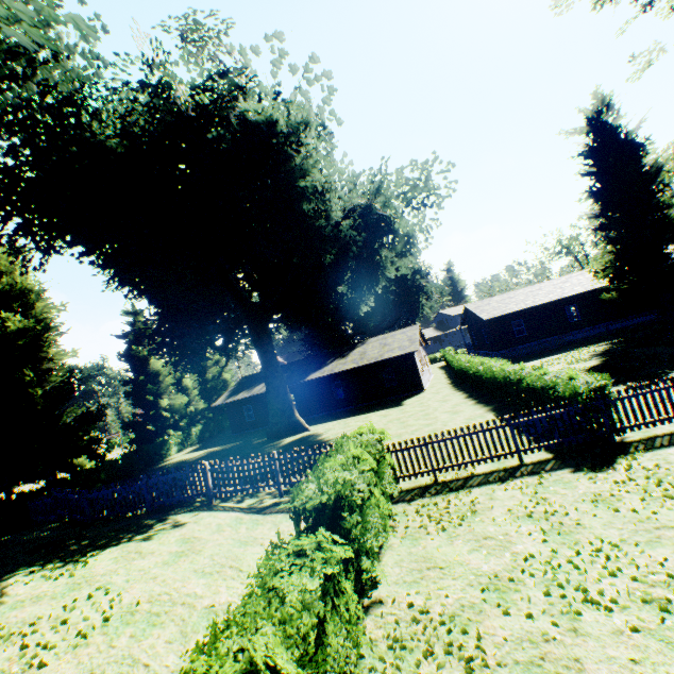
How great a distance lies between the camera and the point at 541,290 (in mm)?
35432

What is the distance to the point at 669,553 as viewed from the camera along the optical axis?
533 centimetres

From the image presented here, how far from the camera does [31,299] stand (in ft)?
102

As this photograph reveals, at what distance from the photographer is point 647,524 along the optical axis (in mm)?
6078

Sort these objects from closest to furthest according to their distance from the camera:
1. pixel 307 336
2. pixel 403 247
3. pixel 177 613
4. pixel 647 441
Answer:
pixel 177 613
pixel 647 441
pixel 403 247
pixel 307 336

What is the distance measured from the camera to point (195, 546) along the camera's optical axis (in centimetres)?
810

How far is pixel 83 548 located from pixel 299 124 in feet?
64.8

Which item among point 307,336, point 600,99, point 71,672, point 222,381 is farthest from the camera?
point 307,336

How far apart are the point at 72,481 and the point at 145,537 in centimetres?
1906

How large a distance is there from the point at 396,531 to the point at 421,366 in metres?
24.3

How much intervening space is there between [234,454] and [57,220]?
1736 centimetres

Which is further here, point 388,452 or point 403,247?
point 403,247

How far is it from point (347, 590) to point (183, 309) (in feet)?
76.4

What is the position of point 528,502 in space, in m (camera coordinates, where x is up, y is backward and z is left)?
(-3.80, -7.83, -4.40)

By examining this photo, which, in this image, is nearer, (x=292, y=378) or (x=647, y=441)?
(x=647, y=441)

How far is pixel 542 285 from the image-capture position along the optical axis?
121 ft

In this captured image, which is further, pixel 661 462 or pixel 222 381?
pixel 222 381

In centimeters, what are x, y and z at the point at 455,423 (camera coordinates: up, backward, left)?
(-412, -1619, -563)

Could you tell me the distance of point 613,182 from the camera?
1089 inches

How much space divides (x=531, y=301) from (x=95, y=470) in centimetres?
4012

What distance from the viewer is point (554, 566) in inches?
225

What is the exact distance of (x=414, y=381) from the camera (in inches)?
1146

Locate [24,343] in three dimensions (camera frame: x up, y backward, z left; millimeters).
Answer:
(-585, -28198, 25943)
